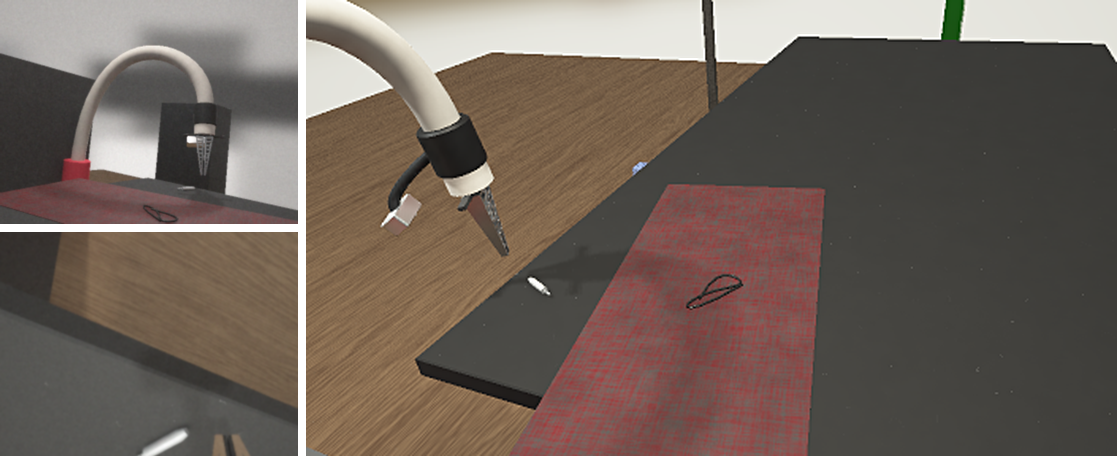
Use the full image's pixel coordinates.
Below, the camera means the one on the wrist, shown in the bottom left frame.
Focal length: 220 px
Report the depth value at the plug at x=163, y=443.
157 mm.
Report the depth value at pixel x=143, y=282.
1025 mm.
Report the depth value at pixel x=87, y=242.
992 mm.
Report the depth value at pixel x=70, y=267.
1052 mm.
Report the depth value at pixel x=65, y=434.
176 mm.
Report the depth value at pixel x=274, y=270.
892 mm.
